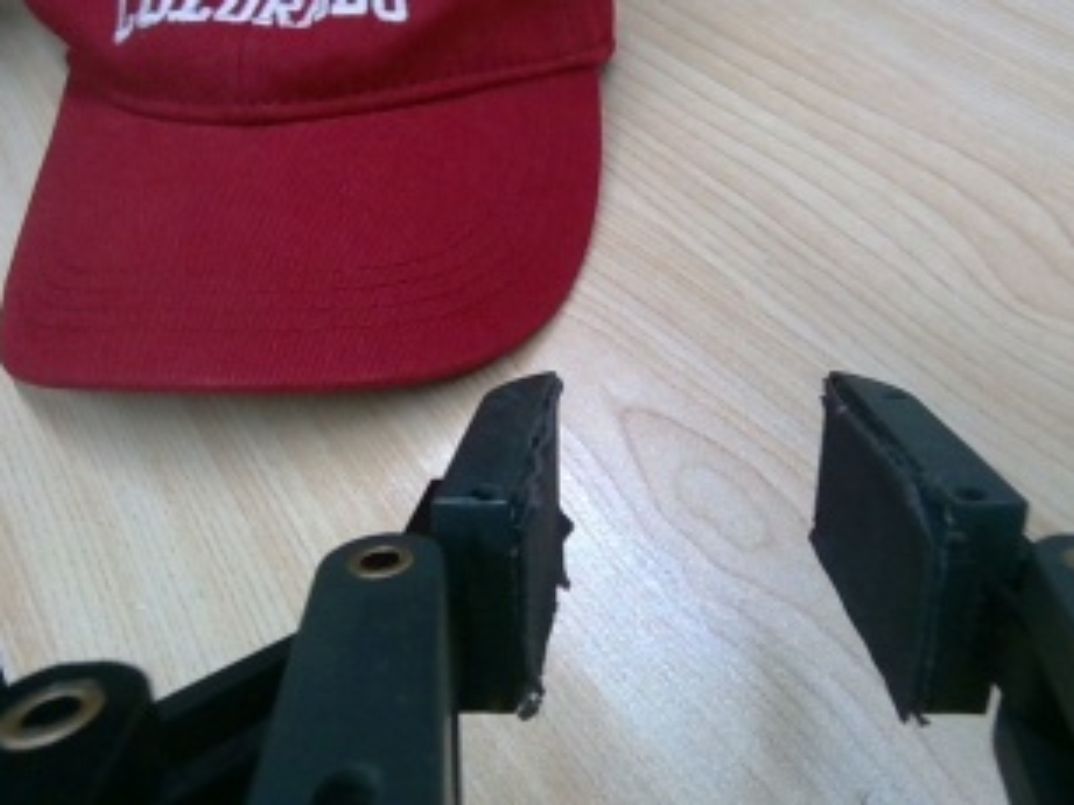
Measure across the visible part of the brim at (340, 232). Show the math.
Actual span ≈ 15.0 cm
Edge pixels: (21, 236), (587, 229)
Span in the image = sqrt((587 - 21)^2 + (236 - 229)^2) = 566 px
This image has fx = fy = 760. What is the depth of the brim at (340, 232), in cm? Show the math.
Depth = focal length * actual span / span in the image = 760 * 15.0 / 566 = 20.1 cm
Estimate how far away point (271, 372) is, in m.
0.168
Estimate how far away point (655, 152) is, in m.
0.230
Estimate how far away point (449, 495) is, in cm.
7.3
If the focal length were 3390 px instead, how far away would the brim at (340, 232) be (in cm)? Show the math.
Depth = focal length * actual span / span in the image = 3390 * 15.0 / 566 = 89.8 cm
